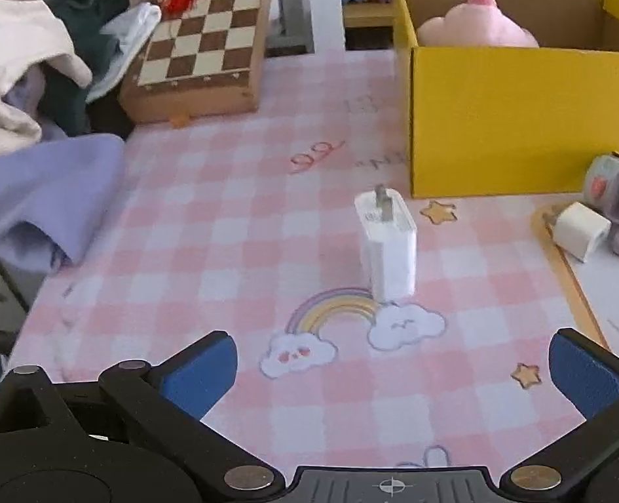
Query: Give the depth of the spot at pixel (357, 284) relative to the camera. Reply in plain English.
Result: The spot at pixel (357, 284) sits 11.9 in from the camera.
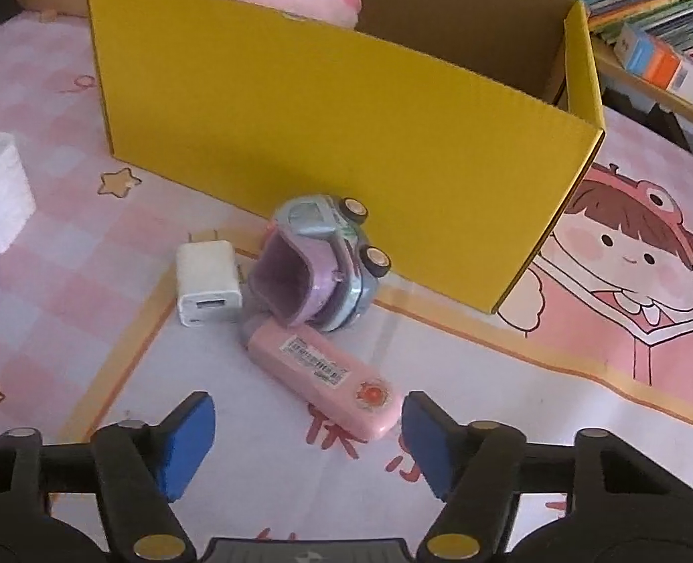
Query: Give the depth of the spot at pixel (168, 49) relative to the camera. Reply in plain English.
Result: The spot at pixel (168, 49) sits 8.0 in from the camera.
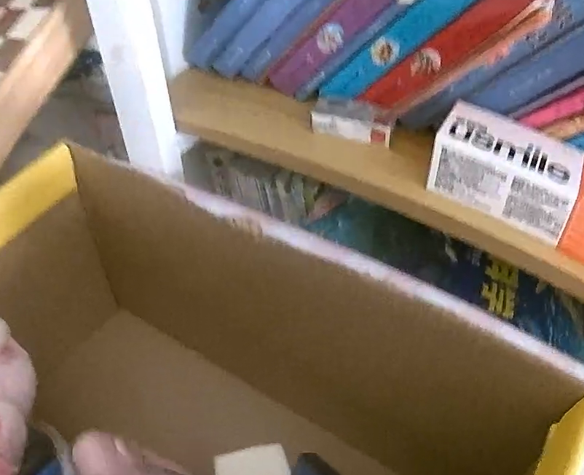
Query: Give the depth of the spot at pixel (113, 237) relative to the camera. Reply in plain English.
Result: The spot at pixel (113, 237) sits 10.1 in from the camera.
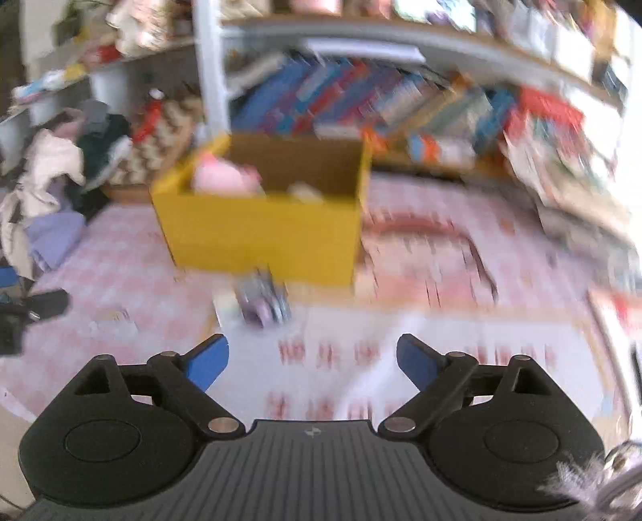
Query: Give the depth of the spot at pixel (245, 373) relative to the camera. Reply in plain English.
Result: The spot at pixel (245, 373) sits 10.8 in from the camera.
